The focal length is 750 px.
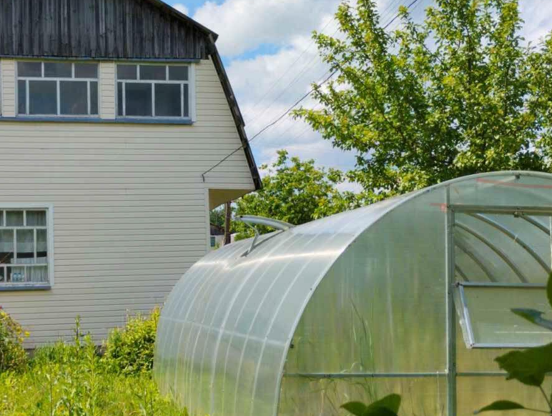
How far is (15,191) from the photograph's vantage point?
1382 cm

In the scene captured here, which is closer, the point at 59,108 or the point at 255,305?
the point at 255,305

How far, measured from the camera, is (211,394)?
274 inches

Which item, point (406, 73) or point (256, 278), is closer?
point (256, 278)

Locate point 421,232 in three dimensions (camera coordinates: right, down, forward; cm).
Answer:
(110, 19, 574)

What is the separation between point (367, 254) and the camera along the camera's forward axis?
5.54 metres

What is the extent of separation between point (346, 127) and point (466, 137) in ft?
8.20

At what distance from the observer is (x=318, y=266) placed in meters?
5.62

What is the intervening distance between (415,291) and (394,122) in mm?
10478

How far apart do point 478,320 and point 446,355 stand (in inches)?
14.1

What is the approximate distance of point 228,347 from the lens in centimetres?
659

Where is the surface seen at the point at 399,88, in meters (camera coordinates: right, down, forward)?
(2.56, -2.48, 15.95)

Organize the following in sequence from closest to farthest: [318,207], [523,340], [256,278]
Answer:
[523,340], [256,278], [318,207]

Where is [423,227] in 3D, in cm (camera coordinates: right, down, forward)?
(111, 15, 575)

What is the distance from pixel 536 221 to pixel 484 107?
30.0 feet

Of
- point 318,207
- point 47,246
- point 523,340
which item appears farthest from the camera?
point 318,207

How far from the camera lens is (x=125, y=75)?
1459cm

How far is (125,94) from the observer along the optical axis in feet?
47.8

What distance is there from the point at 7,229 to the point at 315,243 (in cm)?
924

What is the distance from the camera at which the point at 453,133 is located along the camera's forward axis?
608 inches

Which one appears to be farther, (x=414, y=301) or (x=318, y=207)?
(x=318, y=207)

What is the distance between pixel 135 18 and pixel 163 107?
1.78 m

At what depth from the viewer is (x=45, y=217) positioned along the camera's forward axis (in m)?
14.0
